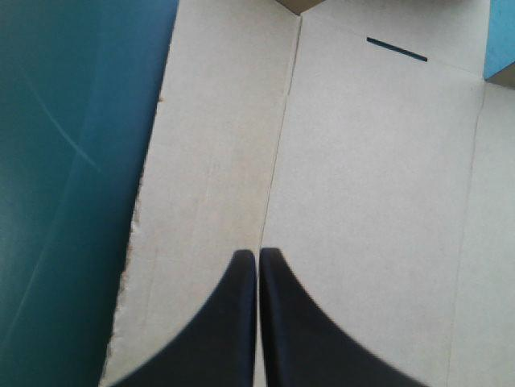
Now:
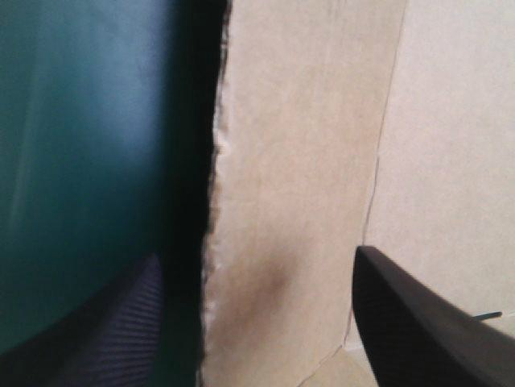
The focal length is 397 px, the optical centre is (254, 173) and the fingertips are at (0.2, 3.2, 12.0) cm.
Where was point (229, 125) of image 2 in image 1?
[139, 219]
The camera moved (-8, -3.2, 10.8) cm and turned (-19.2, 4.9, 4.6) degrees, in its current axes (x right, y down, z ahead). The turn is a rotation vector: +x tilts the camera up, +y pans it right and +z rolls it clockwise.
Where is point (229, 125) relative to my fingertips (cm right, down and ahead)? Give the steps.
Match in image 1: (139, 219)
Lens distortion: small
Without the rotation = (139, 219) rotated by (19.2, -4.9, -4.6) degrees = (98, 95)
Disparity in x = 98 - 229 = -131 px
Pixels from centre = 98 - 254 = -156 px
Depth = (focal length * move right - pixels from centre * move ahead) / disparity = (397 * (-8) - (-156) * 10.8) / (-131) = (-3176 - (-1684.8)) / (-131) = -1491.2 / (-131) = 11.4 cm
Right of the camera = (x - centre x) * depth / focal length = (229 - 254) * 11.4 / 397 = -0.7 cm
Down from the camera = (y - centre y) * depth / focal length = (125 - 173) * 11.4 / 397 = -1.4 cm
Offset = (right, down, depth) - fingertips = (-0.7, -1.4, 11.4) - (0.2, 3.2, 12.0) = (-0.9, -4.6, -0.6) cm
Is that point where the fingertips would close? no
